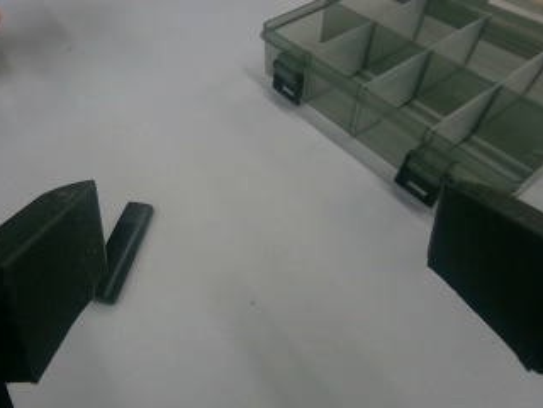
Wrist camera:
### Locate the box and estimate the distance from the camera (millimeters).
<442, 94>, 259 mm

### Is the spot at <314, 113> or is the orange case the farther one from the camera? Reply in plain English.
I don't see the orange case anywhere in the frame.

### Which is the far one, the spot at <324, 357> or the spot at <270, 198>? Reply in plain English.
It's the spot at <270, 198>.

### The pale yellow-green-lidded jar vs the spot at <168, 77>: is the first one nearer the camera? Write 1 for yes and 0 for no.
I can't tell, because I don't see any pale yellow-green-lidded jar.

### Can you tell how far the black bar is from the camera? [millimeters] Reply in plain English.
Depth: 195 mm.

